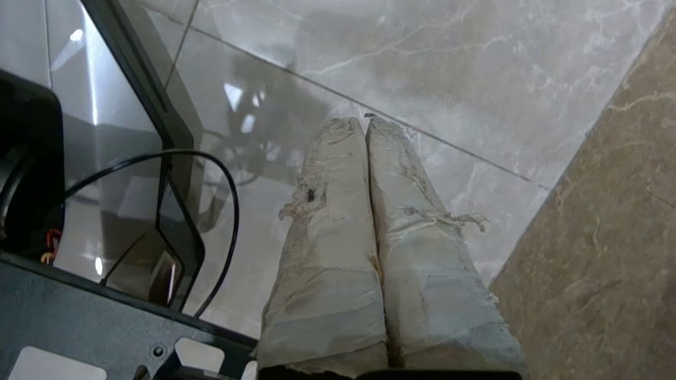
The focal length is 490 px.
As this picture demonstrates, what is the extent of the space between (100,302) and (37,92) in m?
0.215

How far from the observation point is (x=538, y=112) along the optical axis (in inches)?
27.25

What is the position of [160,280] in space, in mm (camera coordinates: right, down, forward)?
(-187, 96, 517)

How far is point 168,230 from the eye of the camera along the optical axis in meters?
0.497

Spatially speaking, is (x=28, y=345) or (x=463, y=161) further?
(x=463, y=161)

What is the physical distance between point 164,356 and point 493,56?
549mm

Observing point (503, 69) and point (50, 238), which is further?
point (503, 69)

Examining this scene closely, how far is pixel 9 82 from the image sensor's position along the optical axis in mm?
402

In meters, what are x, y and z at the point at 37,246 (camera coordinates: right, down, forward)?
(-0.293, 0.055, 0.472)

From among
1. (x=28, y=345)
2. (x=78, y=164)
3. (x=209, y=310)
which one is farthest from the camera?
(x=209, y=310)

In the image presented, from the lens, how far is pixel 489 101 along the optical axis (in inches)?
26.83

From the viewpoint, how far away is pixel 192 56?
636 mm

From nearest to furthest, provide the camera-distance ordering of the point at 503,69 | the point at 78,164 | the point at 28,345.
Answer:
the point at 28,345 < the point at 78,164 < the point at 503,69

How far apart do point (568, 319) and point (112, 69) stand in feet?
1.931

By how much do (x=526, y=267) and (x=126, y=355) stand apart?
60.2cm

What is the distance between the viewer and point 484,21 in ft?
2.097

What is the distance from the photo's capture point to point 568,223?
694 mm

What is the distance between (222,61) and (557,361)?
0.568 meters

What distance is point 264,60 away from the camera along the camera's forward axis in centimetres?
64.4

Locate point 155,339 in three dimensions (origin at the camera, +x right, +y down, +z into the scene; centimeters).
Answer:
(-11.5, 9.4, 31.1)

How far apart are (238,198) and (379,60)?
28.3 cm

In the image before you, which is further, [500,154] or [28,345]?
[500,154]

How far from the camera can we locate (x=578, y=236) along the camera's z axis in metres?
0.665
